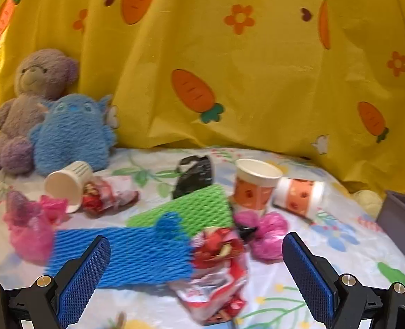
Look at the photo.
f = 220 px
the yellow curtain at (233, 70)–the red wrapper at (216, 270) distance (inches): 17
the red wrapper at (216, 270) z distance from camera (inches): 7
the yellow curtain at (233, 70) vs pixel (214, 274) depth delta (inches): 12
